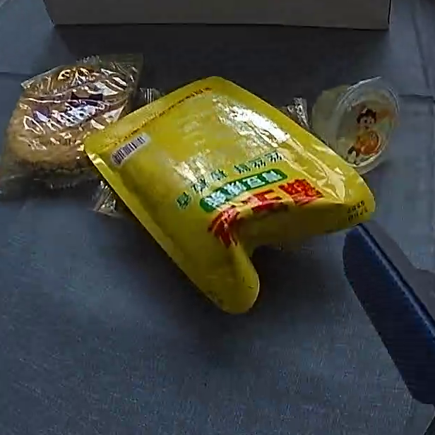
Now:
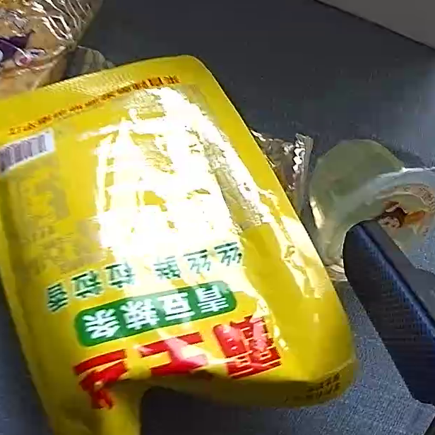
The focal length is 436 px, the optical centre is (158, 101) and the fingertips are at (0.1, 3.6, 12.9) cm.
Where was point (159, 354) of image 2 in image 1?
[254, 200]
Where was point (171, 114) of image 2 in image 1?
[216, 103]
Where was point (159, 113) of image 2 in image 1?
[208, 105]
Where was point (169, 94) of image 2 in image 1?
[209, 95]
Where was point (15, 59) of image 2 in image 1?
[98, 108]
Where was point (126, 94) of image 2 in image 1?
[183, 102]
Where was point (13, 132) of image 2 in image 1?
[117, 143]
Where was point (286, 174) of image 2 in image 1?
[295, 118]
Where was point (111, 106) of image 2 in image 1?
[176, 110]
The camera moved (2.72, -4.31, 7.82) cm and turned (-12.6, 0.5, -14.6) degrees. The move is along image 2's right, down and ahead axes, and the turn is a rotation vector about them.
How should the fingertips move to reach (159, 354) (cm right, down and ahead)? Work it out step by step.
In image 1: (254, 200)
Lens distortion: too large to triangulate
Depth: about 8.1 cm
Right of the camera: about 0.0 cm
Down from the camera: about 5.3 cm
From the fingertips = (right, down, depth) - fingertips = (0.0, 5.3, 8.1) - (0.1, 3.6, 12.9) = (-0.1, 1.7, -4.8) cm
Is that point where the fingertips would close? no
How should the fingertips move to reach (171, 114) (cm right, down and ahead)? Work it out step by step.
In image 1: (216, 103)
Lens distortion: small
Without the rotation = (216, 103) rotated by (12.6, -0.5, 14.6) degrees = (223, 21)
Shift in y = 21 - 114 = -93 px
Pixels from centre = 21 - 101 = -80 px
Depth = (focal length * move down - pixels from centre * move ahead) / shift = (436 * (-4.31) - (-80) * 7.82) / (-93) = (-1879.16 - (-625.6)) / (-93) = -1253.56 / (-93) = 13.5 cm
Right of the camera = (x - centre x) * depth / focal length = (171 - 158) * 13.5 / 436 = 0.4 cm
Down from the camera = (y - centre y) * depth / focal length = (114 - 101) * 13.5 / 436 = 0.4 cm
From the fingertips = (right, down, depth) - fingertips = (0.4, 0.4, 13.5) - (0.1, 3.6, 12.9) = (0.3, -3.2, 0.6) cm
Is that point where the fingertips would close? no
